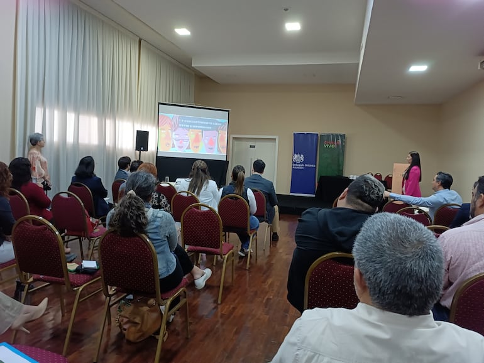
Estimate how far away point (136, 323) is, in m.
2.170
